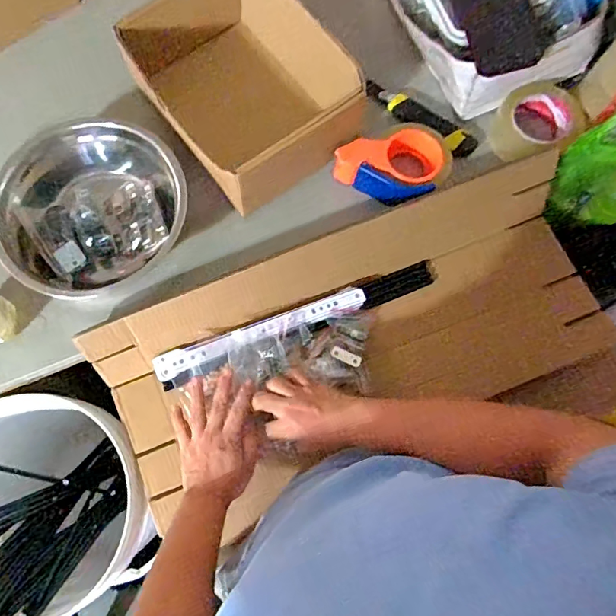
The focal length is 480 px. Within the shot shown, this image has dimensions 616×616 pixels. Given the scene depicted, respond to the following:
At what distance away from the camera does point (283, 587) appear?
11.39 inches

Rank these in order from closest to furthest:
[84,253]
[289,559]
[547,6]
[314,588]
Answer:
1. [314,588]
2. [289,559]
3. [84,253]
4. [547,6]

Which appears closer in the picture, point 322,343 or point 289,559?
point 289,559

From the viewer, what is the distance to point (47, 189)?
0.627 m

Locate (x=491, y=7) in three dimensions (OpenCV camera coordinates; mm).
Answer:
(226, -379, 658)

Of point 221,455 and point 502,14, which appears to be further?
point 502,14

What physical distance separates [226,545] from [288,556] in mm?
319

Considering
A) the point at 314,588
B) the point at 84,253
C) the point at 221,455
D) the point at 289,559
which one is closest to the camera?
the point at 314,588

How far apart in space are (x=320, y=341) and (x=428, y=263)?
19.3 centimetres

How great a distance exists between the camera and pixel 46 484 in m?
0.729

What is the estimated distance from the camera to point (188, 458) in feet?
1.858

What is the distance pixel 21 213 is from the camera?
23.77 inches

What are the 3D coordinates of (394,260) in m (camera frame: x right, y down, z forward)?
(0.119, -0.066, 0.720)

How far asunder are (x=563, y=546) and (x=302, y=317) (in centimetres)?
43.2

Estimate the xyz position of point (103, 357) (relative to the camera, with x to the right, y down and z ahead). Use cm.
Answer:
(-27.0, 6.7, 59.0)

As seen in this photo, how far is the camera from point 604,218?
90.3 cm

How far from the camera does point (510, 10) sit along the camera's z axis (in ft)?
2.126

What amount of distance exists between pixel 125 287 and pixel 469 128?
55.4 centimetres

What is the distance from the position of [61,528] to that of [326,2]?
0.960m

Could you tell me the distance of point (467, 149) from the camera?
0.731 m

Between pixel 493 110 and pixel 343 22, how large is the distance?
0.295 m

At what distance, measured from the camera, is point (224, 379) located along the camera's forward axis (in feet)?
1.912

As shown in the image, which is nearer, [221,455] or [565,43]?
[221,455]
